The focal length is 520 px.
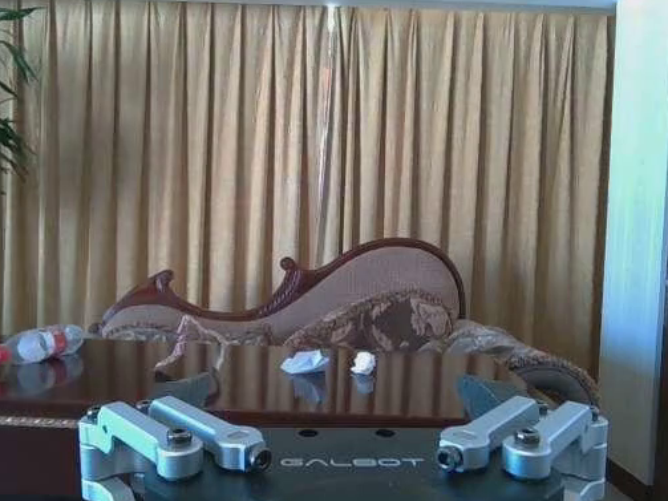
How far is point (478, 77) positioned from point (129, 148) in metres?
1.985

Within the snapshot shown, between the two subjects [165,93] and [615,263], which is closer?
[615,263]

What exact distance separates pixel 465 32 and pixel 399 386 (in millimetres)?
2578

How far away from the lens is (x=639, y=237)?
90.32 inches

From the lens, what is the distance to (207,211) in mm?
2901

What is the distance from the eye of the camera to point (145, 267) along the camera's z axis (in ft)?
9.463

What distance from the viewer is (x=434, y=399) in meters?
0.854

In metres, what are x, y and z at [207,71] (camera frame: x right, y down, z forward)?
(-0.698, -0.993, 2.856)

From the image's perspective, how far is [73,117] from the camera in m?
2.825

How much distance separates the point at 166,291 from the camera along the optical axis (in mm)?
2347

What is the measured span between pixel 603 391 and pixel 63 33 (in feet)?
11.039

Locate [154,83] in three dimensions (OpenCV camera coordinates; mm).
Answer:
(-995, -931, 2850)

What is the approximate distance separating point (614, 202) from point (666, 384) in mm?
882

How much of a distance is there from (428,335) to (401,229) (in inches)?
38.85

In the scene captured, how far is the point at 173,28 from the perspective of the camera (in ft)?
9.342

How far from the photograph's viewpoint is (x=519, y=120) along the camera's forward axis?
2.973 meters

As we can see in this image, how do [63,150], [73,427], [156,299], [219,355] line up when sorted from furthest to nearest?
[63,150]
[156,299]
[219,355]
[73,427]

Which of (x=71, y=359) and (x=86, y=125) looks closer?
(x=71, y=359)

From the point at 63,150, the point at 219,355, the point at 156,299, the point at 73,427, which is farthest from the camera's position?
the point at 63,150

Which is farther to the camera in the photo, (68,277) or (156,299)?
(68,277)

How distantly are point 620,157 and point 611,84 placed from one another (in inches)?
28.44

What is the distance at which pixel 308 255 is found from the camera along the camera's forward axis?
2907mm

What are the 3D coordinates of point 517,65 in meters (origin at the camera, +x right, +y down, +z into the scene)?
(1.026, -1.036, 2.974)
